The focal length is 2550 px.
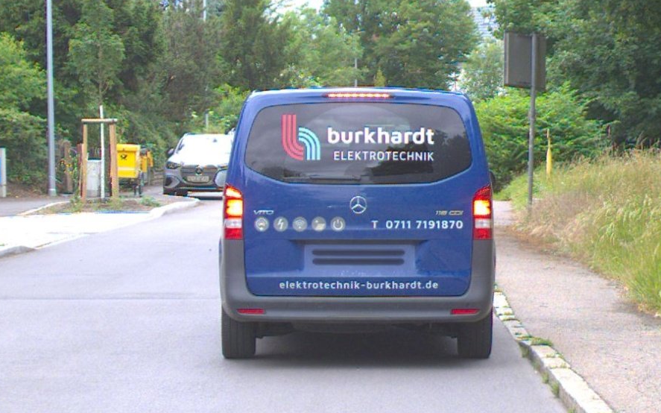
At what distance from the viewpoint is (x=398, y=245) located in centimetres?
1632

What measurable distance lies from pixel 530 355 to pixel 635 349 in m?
0.74

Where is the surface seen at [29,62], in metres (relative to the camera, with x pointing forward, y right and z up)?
(60.75, -7.14, 3.39)

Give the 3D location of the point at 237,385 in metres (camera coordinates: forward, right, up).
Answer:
(16.01, -0.58, -1.11)

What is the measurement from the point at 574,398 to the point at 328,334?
2.11 meters

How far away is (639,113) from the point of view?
7257cm

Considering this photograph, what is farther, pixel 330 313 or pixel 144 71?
pixel 144 71

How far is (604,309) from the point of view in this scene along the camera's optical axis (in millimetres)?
22583

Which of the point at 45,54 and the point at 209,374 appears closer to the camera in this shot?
the point at 209,374

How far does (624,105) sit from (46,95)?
63.8 ft

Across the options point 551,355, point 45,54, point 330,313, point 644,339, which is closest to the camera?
point 330,313

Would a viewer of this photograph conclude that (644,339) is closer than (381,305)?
No

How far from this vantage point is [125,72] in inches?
2116

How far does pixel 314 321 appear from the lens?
642 inches

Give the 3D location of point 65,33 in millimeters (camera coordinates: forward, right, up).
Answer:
(62984, -6541, 4242)

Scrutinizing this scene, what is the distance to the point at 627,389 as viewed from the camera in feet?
48.2

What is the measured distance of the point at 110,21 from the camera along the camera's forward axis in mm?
53941

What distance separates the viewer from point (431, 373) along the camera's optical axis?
16601mm

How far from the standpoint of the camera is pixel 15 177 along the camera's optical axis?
5917 cm

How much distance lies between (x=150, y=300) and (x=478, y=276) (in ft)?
26.1

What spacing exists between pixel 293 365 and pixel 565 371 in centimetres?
209

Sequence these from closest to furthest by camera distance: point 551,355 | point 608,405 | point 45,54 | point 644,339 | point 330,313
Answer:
1. point 608,405
2. point 330,313
3. point 551,355
4. point 644,339
5. point 45,54

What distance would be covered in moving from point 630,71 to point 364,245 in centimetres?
5467
